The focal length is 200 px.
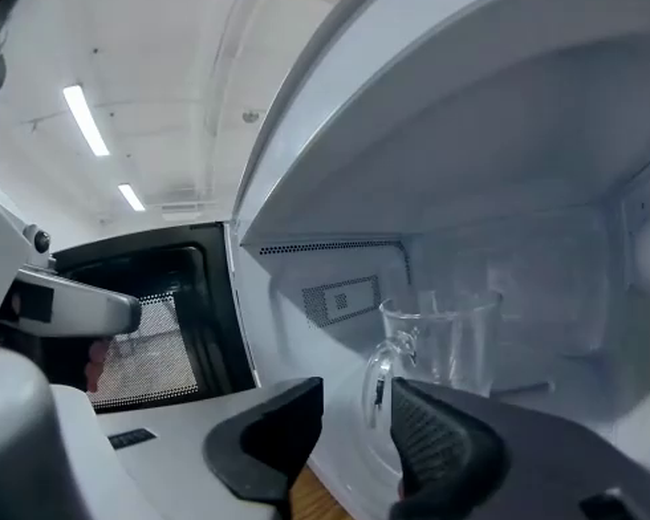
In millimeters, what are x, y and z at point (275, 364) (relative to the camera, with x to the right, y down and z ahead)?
(-57, 113, 203)

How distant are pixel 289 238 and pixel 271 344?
4.54 inches

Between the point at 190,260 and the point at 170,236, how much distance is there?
0.101 feet

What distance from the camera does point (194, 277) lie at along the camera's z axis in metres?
0.19

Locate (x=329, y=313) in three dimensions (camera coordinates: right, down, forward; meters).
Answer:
(0.005, 0.070, 0.255)

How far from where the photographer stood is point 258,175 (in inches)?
4.52

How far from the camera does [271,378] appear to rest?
0.20 metres

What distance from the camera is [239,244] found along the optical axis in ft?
0.64

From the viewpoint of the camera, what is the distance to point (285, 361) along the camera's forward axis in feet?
0.69

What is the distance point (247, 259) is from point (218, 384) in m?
0.14

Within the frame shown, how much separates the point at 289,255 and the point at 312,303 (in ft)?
0.21

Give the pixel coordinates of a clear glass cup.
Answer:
(447, 334)

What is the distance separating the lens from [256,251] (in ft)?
0.66

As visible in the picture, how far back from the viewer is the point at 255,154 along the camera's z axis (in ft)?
0.35

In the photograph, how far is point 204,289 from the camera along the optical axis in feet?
0.62
